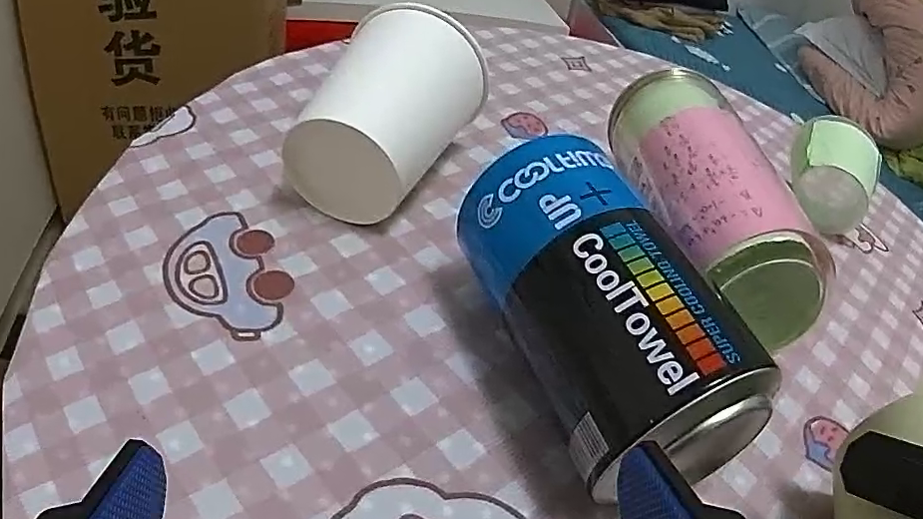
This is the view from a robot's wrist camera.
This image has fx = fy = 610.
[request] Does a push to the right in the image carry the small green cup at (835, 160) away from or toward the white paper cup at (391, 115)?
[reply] away from
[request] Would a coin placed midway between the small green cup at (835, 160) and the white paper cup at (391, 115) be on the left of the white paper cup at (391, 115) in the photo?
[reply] no
